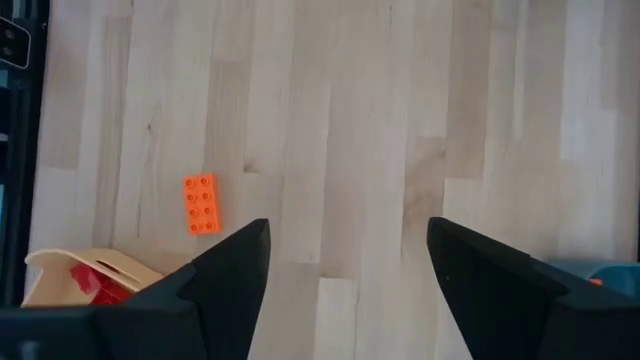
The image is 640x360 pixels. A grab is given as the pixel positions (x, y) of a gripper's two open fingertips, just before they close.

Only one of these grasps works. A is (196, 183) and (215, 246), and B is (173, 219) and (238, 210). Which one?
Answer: B

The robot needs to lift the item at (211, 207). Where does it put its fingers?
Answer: [[180, 207], [228, 201]]

